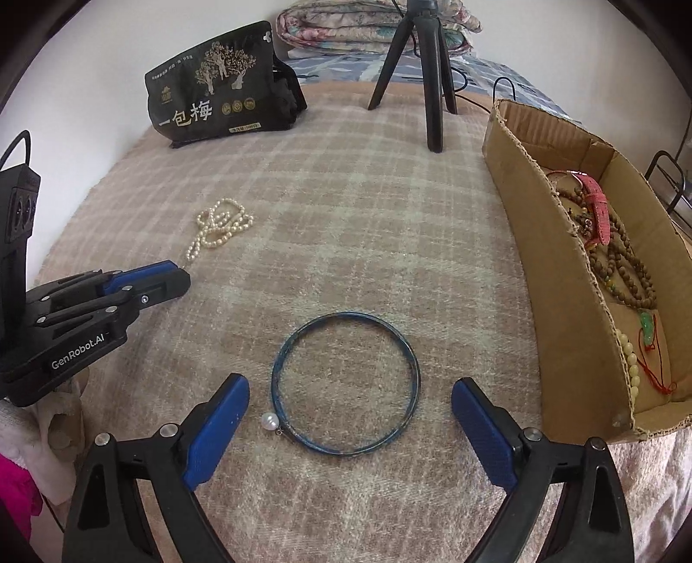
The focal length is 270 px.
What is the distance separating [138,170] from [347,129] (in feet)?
1.075

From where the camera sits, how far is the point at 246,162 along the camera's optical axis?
22.9 cm

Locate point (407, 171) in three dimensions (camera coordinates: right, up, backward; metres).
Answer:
(0.049, 0.107, -0.197)

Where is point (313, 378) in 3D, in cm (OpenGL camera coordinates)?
(-1.6, -3.7, -12.2)

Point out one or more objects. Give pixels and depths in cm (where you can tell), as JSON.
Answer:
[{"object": "blue bangle", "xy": [345, 383]}, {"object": "cardboard box", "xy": [558, 277], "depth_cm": 9.3}]

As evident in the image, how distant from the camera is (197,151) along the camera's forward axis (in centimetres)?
26.8

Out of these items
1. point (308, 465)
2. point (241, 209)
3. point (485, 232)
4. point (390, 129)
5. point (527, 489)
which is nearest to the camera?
point (527, 489)

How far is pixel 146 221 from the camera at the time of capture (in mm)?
204

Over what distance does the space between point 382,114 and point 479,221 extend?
20.7cm

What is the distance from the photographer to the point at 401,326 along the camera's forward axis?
0.131 metres

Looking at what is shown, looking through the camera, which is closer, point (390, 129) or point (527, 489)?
point (527, 489)

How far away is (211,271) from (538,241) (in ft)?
0.653

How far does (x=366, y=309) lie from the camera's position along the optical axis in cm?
13.7

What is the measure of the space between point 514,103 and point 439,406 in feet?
0.837

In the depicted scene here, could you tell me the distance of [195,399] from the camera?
12.0 centimetres

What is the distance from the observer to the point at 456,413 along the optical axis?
101 millimetres

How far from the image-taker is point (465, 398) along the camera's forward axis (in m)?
0.095
